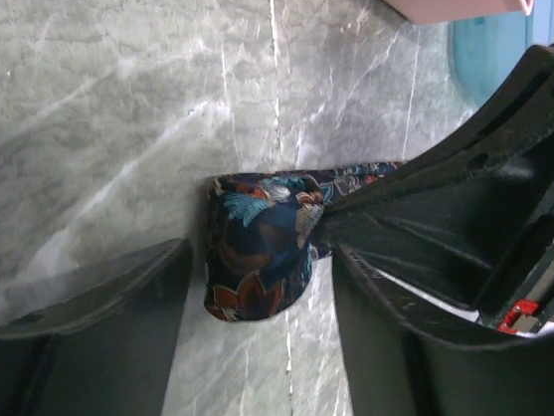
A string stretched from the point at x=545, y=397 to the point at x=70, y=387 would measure 6.6 centimeters.
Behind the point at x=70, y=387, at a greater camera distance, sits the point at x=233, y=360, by 11.7 centimeters.
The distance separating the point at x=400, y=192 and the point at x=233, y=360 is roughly 10.7 centimeters.
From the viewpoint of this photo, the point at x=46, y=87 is 11.1 centimeters away.
